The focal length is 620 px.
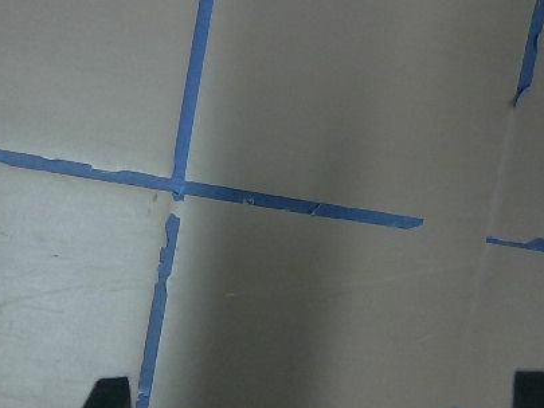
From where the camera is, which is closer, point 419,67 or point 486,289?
point 419,67

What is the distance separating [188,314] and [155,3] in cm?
22.8

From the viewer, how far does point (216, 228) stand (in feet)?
1.509

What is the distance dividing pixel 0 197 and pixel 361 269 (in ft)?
0.880

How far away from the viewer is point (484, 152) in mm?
468

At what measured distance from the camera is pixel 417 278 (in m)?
0.478

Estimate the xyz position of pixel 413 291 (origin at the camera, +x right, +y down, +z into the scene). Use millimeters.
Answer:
(107, 67, 479)

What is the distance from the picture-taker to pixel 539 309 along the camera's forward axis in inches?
19.31

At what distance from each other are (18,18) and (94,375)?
26.3 centimetres

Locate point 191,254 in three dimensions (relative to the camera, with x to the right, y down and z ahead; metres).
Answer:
(-0.059, 0.037, 0.461)

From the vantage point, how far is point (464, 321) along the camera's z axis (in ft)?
1.596

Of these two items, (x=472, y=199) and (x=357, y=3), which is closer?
(x=357, y=3)

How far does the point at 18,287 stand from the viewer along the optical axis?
0.454 m

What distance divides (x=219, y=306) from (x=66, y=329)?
4.43 inches

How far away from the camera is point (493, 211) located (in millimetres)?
476

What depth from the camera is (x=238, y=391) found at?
0.479 metres

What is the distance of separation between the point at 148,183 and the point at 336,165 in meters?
0.138

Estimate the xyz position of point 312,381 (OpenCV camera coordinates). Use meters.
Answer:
(0.031, 0.135, 0.483)

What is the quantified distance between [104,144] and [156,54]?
0.075m

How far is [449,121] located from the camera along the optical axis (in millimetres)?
463
